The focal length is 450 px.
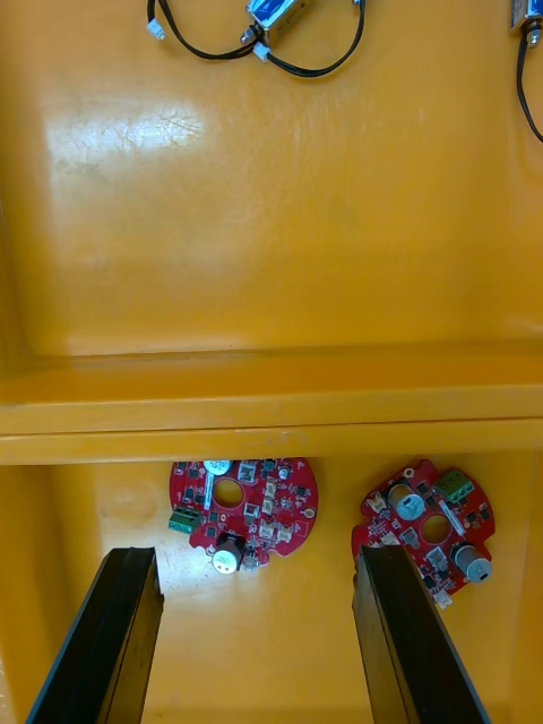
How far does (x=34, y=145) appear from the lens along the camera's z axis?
0.23 meters

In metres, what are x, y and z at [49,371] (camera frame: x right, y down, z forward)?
(-0.114, 0.011, 0.239)

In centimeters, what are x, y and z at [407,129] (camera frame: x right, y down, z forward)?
(7.5, -11.3, 22.5)

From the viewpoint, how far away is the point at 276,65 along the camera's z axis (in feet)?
0.72

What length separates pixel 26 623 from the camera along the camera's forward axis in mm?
252

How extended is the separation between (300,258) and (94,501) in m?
0.20

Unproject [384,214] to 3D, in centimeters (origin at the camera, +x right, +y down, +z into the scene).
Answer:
(6.5, -7.3, 23.5)

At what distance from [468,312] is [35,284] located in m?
0.24

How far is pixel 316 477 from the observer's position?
274 millimetres

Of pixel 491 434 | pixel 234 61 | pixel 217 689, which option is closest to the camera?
pixel 491 434

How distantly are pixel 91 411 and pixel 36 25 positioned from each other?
192mm

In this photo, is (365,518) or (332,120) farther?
(365,518)

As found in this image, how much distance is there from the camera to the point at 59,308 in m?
0.25

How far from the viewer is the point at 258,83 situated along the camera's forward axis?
0.22 meters

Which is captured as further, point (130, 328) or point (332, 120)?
point (130, 328)

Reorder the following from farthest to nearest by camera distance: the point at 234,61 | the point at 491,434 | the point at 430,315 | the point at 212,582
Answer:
the point at 212,582, the point at 430,315, the point at 234,61, the point at 491,434

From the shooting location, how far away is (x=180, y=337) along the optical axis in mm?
254

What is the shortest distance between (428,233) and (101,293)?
0.597ft

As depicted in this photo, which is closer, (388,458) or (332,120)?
(332,120)

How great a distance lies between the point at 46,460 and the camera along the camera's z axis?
20.4cm

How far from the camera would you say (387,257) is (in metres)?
0.24

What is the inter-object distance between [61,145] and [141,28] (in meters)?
0.07

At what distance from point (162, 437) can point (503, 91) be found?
9.36 inches
